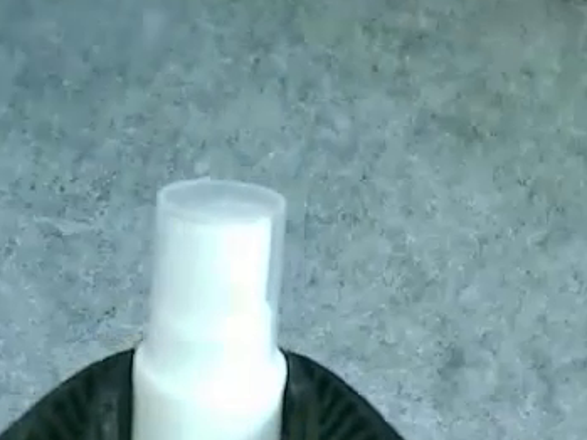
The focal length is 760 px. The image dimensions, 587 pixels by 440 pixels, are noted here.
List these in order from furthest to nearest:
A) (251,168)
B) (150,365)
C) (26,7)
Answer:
(251,168) > (26,7) > (150,365)

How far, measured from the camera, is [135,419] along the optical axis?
0.382 ft

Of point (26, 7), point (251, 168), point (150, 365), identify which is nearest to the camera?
point (150, 365)

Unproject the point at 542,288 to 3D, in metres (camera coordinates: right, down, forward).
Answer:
(0.074, 0.020, 0.232)

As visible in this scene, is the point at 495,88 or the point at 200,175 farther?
the point at 495,88

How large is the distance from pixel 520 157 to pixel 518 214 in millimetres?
17

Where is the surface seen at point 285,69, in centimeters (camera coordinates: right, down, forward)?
(-0.2, -4.0, 20.4)

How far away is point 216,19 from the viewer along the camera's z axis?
197mm

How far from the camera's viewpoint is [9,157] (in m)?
0.184

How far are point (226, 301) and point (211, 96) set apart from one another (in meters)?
0.098

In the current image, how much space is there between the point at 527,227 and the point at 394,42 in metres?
0.068

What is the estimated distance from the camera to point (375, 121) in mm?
213

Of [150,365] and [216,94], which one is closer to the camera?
[150,365]

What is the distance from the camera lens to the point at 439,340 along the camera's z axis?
22.3 cm

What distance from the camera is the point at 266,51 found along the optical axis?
7.95 inches

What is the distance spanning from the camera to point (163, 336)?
0.115m

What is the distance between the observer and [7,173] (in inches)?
7.27

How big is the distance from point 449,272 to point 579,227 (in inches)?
1.73

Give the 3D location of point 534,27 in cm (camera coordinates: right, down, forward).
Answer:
(6.9, -5.5, 22.4)

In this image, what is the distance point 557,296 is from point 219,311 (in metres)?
0.152

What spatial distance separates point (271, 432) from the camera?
0.118m

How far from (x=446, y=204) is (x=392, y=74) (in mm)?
40

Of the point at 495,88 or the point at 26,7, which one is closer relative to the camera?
the point at 26,7
